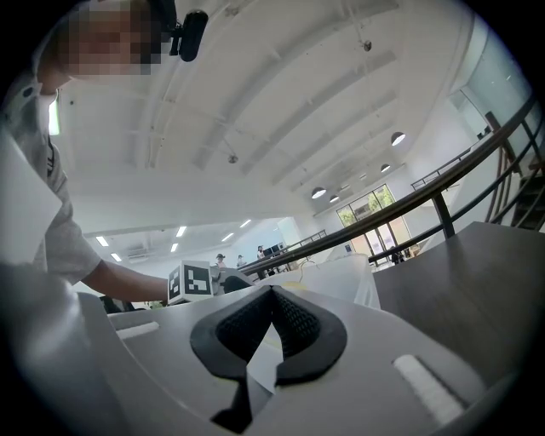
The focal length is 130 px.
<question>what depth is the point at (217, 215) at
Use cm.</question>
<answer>It's roughly 292.5 cm from the lens.</answer>
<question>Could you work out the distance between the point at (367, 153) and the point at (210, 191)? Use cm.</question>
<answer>The distance is about 686.4 cm.</answer>
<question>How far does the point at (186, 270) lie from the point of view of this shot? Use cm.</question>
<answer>Looks like 19.0 cm.</answer>
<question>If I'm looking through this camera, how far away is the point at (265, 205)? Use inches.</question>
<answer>Roughly 176.8 in from the viewpoint.</answer>
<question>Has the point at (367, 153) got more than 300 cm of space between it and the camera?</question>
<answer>yes</answer>
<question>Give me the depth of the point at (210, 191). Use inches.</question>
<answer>Maybe 119.3 in.</answer>
